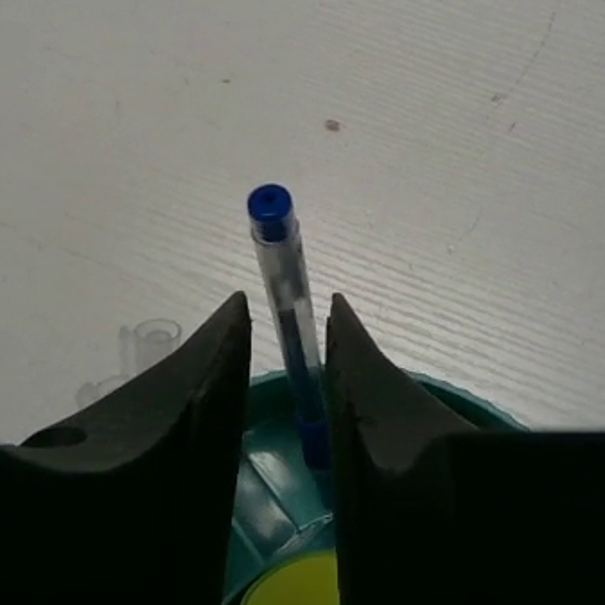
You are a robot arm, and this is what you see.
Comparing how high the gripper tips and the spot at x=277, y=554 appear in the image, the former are higher.
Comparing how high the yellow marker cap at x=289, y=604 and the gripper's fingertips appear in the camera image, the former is lower.
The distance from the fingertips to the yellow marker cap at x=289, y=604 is 6 cm.
